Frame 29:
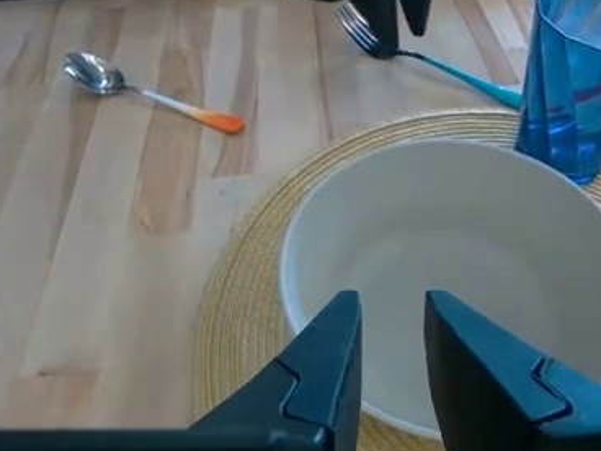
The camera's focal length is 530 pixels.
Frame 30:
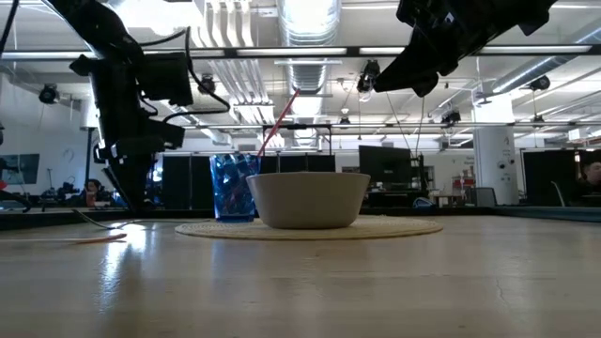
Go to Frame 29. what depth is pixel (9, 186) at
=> 0.399 meters
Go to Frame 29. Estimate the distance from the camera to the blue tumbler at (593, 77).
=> 0.281 meters
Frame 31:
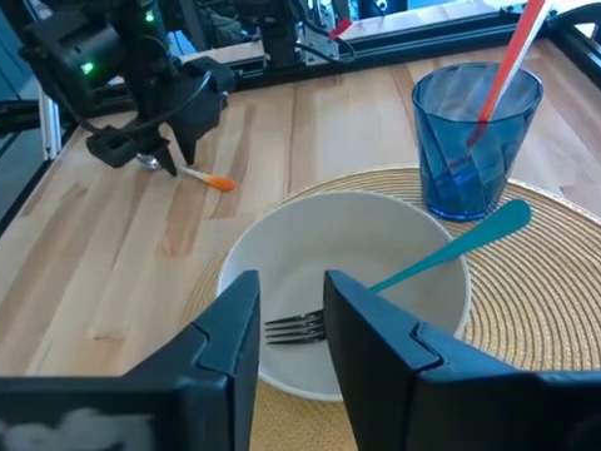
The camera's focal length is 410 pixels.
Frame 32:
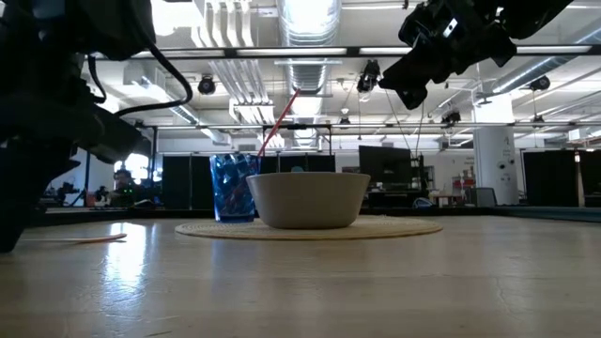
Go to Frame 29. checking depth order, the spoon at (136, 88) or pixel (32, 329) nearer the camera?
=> pixel (32, 329)
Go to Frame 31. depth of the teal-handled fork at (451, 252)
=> 0.279 meters
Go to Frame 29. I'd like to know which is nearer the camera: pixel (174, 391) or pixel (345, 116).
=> pixel (174, 391)
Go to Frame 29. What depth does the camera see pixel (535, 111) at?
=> 0.330 meters
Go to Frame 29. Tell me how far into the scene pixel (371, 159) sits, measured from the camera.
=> 0.294 meters
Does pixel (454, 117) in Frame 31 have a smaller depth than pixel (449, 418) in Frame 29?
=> nope
